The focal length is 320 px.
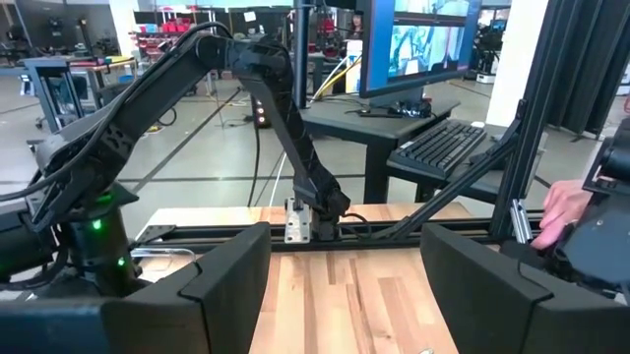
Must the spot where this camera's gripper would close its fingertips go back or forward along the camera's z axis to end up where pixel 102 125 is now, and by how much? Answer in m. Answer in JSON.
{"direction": "forward", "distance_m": 0.210}

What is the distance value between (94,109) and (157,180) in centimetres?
171.8

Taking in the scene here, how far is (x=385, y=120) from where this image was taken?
1000 mm

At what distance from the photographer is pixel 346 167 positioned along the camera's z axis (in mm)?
3097

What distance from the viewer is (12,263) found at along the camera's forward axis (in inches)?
11.49

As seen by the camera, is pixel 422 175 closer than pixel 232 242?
No

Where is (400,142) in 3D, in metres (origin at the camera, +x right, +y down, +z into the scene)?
(0.230, -0.106, 0.890)

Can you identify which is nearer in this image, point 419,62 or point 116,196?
point 116,196

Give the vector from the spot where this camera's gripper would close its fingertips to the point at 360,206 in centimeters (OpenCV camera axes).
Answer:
(9.5, 4.5, 67.5)

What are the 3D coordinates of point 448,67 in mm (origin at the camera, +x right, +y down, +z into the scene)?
(472, -407, 1145)

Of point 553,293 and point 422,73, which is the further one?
point 422,73

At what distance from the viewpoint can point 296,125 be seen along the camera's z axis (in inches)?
20.25

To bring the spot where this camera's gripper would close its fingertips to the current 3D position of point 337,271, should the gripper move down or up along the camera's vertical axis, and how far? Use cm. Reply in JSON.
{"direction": "down", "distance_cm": 14.9}

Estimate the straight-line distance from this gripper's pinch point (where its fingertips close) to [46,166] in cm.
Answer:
32.6

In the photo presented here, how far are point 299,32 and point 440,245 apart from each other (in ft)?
3.227

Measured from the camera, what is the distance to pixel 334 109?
1115 millimetres

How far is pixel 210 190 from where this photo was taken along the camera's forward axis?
267.9cm

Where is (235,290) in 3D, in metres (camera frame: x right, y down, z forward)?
(-0.019, 0.026, 0.075)

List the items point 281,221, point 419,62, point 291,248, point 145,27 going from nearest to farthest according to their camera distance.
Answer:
1. point 291,248
2. point 281,221
3. point 419,62
4. point 145,27

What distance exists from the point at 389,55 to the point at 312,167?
498 millimetres

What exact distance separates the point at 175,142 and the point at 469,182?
372.4 cm

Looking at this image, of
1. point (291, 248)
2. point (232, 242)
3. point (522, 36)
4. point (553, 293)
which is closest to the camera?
point (553, 293)

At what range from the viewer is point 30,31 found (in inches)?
122.75

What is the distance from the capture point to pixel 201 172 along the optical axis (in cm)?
299.2

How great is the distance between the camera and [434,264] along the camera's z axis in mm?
96

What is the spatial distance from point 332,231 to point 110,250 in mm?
388

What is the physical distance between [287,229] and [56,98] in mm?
3995
